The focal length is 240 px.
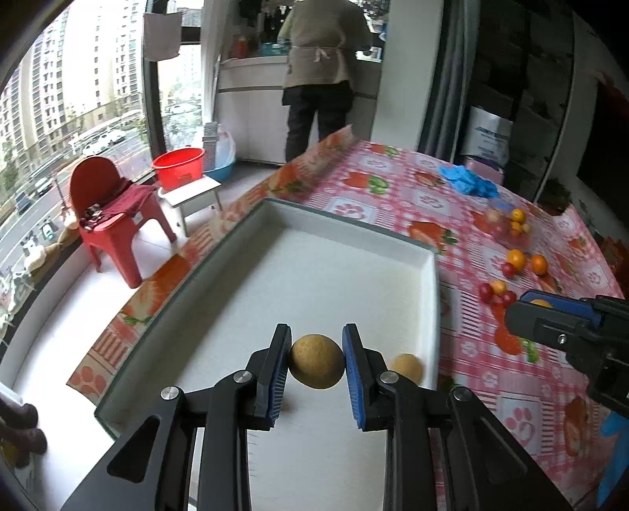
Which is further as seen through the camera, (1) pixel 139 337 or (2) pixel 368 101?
(2) pixel 368 101

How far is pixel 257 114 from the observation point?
139.4cm

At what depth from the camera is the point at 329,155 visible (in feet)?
1.631

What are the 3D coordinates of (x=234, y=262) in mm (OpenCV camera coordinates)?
(-89, -6, 250)

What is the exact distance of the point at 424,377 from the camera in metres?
0.158

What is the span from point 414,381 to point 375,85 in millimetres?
1424

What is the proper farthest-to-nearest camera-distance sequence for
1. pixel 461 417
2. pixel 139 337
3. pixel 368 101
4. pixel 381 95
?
pixel 368 101
pixel 381 95
pixel 139 337
pixel 461 417

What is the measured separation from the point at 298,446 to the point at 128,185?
129.6 cm

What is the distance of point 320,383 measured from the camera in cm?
9.5

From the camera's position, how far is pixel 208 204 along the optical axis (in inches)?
47.23

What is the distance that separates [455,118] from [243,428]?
57.21 inches

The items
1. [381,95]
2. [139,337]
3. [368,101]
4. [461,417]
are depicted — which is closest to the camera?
[461,417]

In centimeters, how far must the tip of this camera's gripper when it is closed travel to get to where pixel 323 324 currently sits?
8.1

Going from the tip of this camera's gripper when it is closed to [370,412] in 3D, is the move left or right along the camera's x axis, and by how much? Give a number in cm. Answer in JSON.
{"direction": "right", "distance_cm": 1.7}

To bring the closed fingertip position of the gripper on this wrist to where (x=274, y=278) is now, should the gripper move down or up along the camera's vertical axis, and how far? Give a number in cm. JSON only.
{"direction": "up", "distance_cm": 2.5}

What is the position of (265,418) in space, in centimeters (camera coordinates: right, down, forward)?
(-1.6, 4.5, 6.3)

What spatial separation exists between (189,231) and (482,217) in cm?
126.6

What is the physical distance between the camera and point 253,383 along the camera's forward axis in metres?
0.074

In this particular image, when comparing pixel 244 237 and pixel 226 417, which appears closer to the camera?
pixel 226 417

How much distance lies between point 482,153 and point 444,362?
1.428m

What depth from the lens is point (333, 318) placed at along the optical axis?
0.216 meters

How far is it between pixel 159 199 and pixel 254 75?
1.009 metres

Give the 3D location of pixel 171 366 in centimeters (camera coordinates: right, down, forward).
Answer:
(-12.0, 8.0, 16.3)

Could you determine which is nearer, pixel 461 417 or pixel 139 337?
pixel 461 417

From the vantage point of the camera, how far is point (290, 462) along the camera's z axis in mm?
126

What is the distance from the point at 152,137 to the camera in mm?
1146

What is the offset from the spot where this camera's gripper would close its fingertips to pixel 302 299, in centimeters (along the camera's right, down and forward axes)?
(-1.3, -0.6, 9.7)
